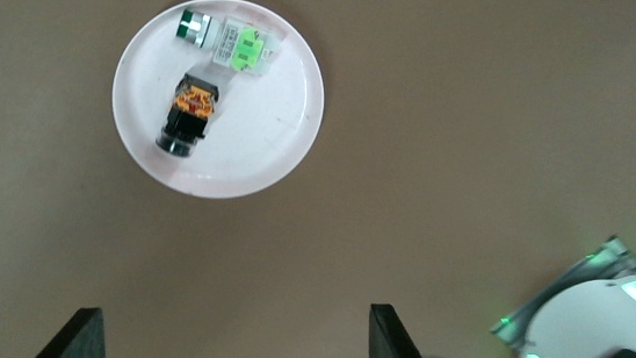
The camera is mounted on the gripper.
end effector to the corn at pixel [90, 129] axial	not in this picture
